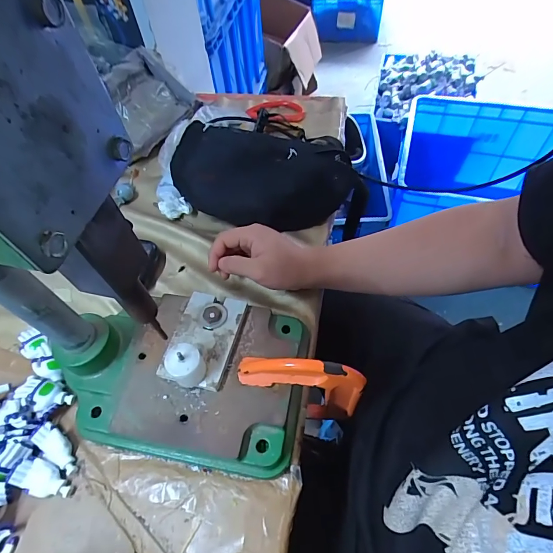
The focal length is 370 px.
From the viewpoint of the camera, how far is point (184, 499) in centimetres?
33.5

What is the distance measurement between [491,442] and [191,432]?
241 millimetres

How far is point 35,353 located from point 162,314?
0.156 metres

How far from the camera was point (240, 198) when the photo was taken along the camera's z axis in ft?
1.623

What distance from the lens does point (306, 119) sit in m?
0.620

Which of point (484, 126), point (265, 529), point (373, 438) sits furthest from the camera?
point (484, 126)

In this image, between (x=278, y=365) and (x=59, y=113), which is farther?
(x=278, y=365)

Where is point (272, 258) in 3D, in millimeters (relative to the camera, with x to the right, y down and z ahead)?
(-5, -19, 396)

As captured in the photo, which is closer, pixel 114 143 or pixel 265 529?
pixel 114 143

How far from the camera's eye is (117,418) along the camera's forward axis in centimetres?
34.3

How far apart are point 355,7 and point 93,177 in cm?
270.4

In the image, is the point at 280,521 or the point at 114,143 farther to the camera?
the point at 280,521

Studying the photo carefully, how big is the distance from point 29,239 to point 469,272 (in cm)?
38.8

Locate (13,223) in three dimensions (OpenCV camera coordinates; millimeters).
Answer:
(-89, -18, 124)

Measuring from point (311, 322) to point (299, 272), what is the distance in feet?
0.210

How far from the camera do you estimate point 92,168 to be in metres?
0.156

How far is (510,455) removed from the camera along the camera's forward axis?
0.251 metres

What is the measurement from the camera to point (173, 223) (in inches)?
20.23

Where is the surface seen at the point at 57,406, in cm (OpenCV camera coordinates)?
(-22.6, 13.4, 38.0)

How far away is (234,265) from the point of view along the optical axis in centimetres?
40.3

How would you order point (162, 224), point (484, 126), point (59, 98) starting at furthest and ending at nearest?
1. point (484, 126)
2. point (162, 224)
3. point (59, 98)

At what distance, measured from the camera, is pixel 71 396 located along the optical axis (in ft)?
1.257

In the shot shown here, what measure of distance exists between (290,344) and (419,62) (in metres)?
1.620
